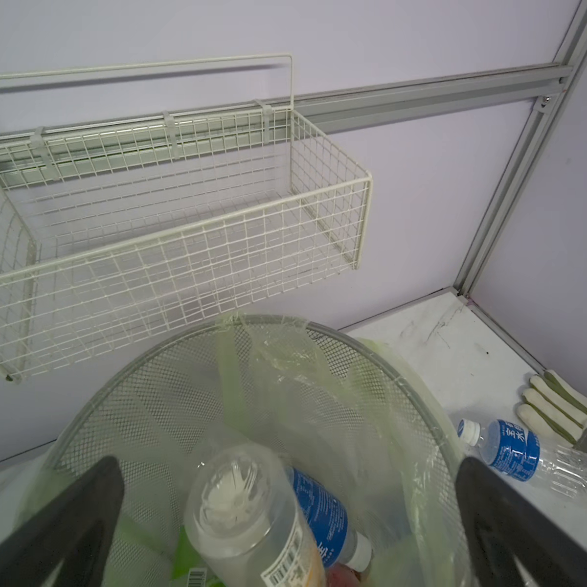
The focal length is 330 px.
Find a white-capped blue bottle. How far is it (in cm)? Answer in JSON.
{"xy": [537, 461], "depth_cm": 43.2}
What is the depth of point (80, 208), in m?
0.32
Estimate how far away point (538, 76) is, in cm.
44.4
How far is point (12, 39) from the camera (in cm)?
23.7
